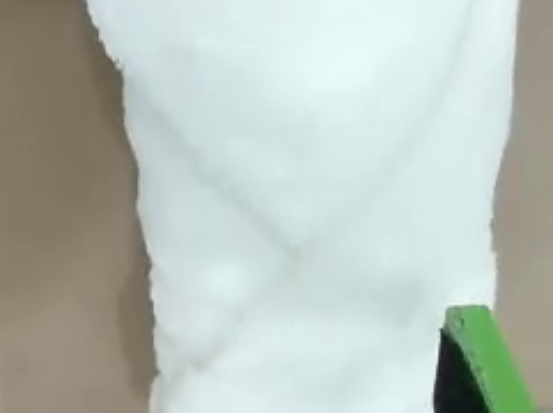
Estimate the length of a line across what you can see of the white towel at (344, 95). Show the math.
Real size ≈ 7.4 cm
Opposite edges: (125, 127), (513, 71)
Size in the image = √((513 - 125)² + (127 - 71)²) = 392 px
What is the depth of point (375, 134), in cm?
13.8
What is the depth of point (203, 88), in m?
0.139
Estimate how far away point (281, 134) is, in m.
0.138
